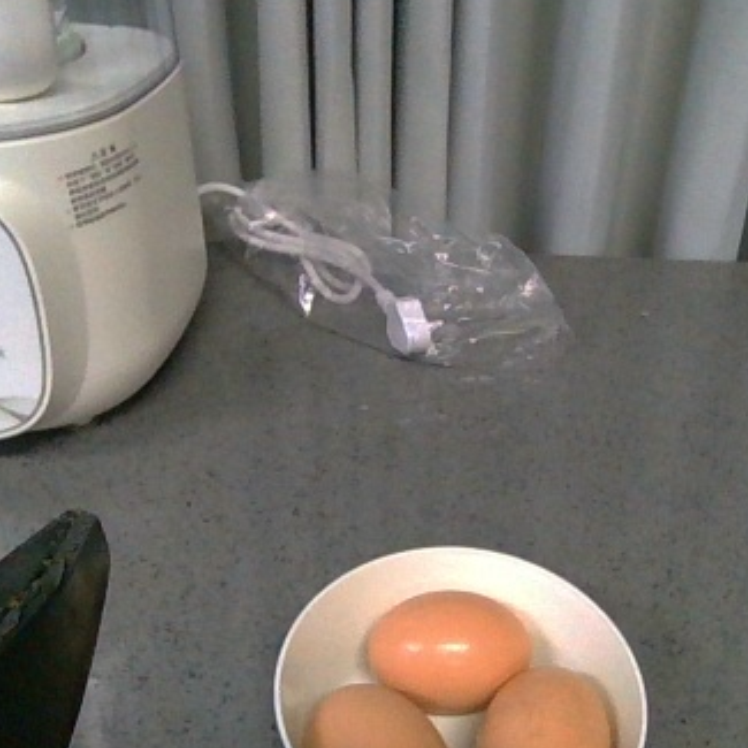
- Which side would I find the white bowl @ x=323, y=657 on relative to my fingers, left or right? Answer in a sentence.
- The answer is left.
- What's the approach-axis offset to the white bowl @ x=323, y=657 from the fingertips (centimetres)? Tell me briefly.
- Around 14.1 cm forward.
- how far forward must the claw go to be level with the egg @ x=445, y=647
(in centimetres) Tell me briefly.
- 13.9 cm from the fingertips.
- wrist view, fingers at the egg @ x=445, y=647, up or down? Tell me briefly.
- Direction: down.
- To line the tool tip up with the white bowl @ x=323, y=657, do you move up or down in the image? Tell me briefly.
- Down, toward the white bowl @ x=323, y=657.
